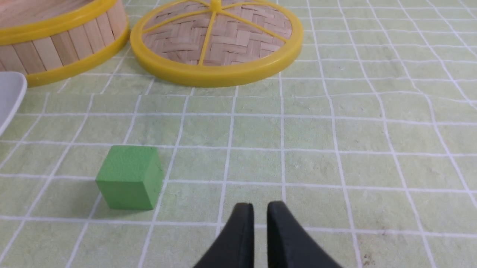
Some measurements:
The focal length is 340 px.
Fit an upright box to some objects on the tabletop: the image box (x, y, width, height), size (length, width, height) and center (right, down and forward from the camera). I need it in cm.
1. green block: [96, 146, 68, 64], [3.7, 3.4, 3.5], [-7.8, 3.5, 25.8] cm

